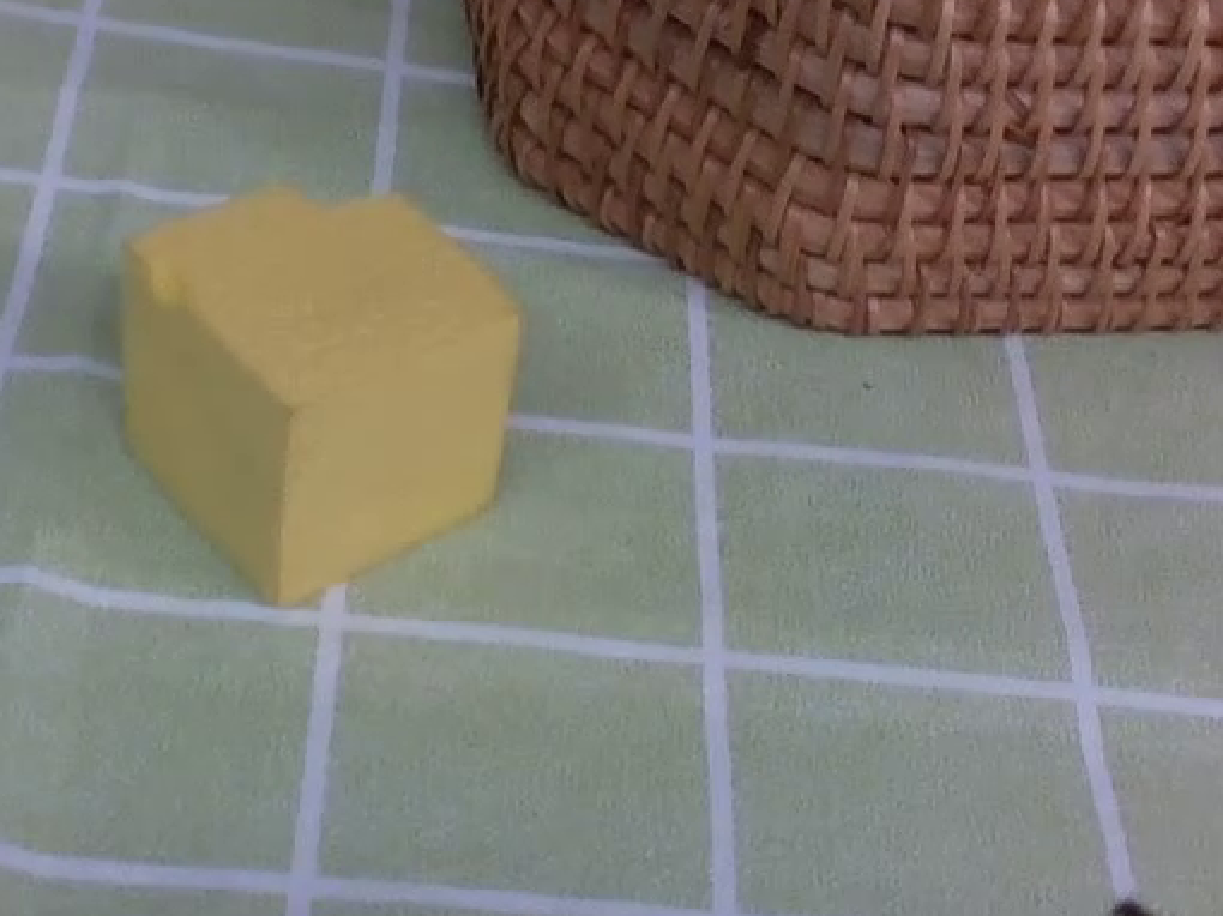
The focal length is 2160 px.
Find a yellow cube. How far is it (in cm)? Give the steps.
Pixel: (320, 384)
Edges: (302, 604), (327, 202)
Size in the image = √((327 − 302)² + (604 − 202)²) = 403 px
True size ≈ 5.0 cm
Depth = focal length × true size ÷ size in the image = 2160 × 5.0 ÷ 403 = 26.8 cm
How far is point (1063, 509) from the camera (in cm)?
31.1
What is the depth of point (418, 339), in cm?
25.4
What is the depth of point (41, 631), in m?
0.27
